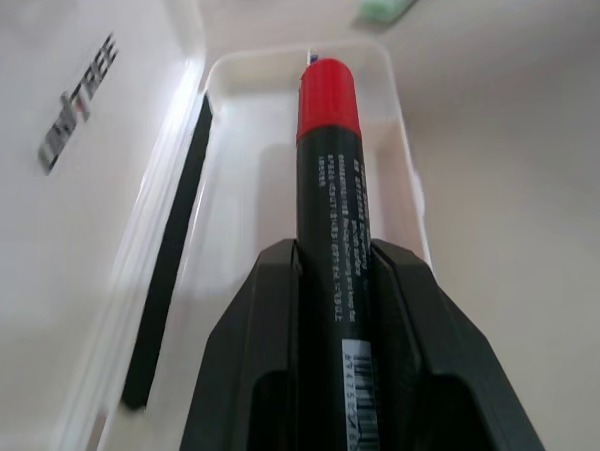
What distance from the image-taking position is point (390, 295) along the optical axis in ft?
0.232

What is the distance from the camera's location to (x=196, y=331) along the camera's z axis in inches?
4.98

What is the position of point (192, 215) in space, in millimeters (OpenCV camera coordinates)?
(-41, -4, 152)

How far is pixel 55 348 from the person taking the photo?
3.60 inches

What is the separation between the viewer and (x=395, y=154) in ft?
0.499

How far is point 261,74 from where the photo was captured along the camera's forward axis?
196 millimetres

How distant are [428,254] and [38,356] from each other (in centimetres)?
10.2

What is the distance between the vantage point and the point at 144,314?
0.118 m

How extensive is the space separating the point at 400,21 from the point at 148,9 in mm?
150

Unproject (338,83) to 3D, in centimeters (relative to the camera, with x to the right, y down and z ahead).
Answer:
(1.1, -4.2, 11.5)

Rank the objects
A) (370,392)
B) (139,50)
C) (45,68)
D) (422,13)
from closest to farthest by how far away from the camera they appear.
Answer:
(370,392) → (45,68) → (139,50) → (422,13)

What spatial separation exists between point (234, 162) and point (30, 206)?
0.090 meters

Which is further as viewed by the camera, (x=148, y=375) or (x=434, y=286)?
(x=148, y=375)

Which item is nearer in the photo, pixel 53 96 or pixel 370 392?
pixel 370 392

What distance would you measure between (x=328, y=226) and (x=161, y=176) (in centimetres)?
8.1

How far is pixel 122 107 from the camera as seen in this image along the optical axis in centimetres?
12.8

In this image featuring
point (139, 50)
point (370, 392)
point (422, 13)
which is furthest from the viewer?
point (422, 13)

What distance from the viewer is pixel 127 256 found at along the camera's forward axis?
121 mm

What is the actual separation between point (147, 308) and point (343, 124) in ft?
0.258

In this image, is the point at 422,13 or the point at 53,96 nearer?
the point at 53,96

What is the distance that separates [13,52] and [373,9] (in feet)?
0.667

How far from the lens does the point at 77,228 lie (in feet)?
0.342

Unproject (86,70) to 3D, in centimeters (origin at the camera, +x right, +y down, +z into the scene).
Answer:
(-6.0, -4.3, 11.1)
